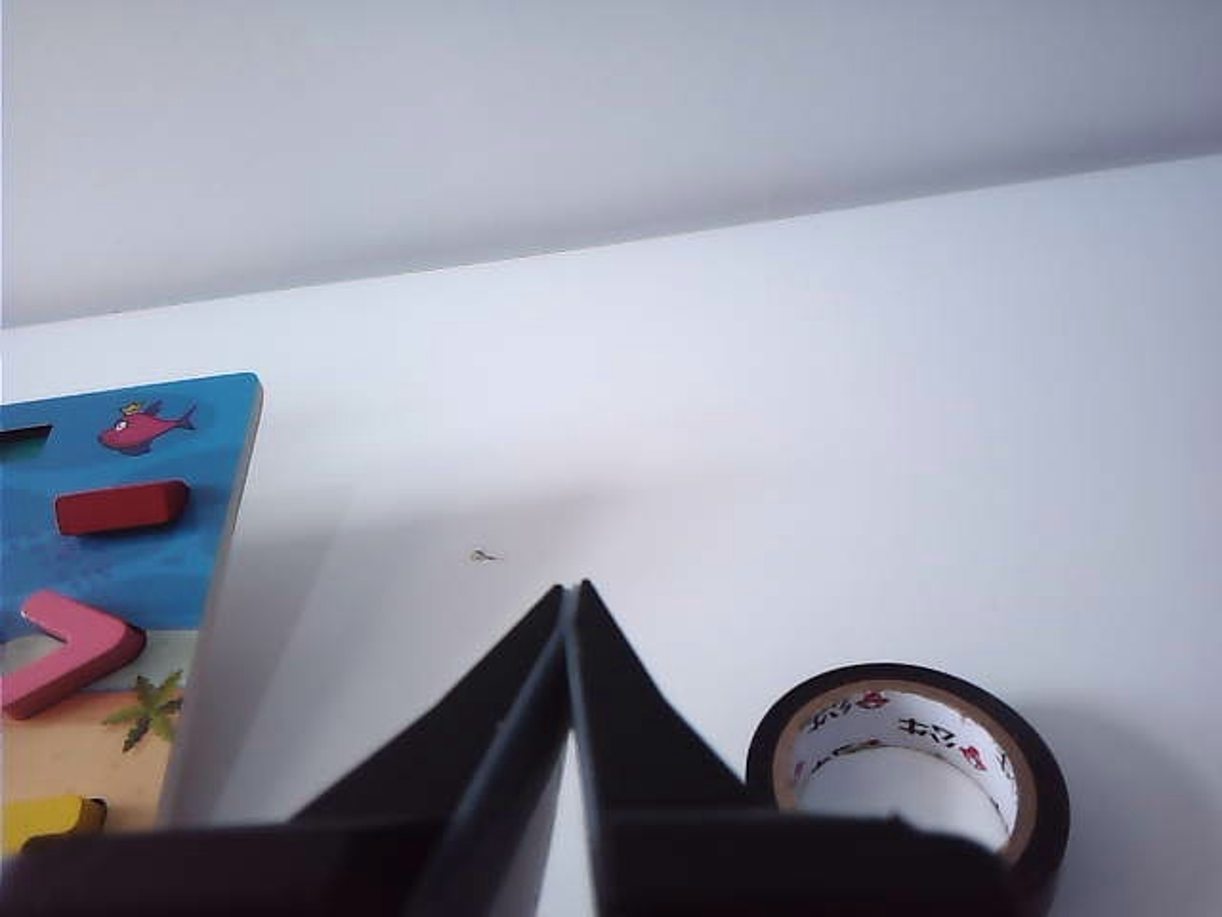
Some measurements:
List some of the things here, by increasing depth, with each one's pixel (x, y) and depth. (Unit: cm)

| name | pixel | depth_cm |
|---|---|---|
| yellow wooden block | [62, 814] | 19.4 |
| black tape roll | [831, 715] | 19.7 |
| pink wooden puzzle piece | [96, 642] | 22.0 |
| red wooden block | [153, 503] | 24.5 |

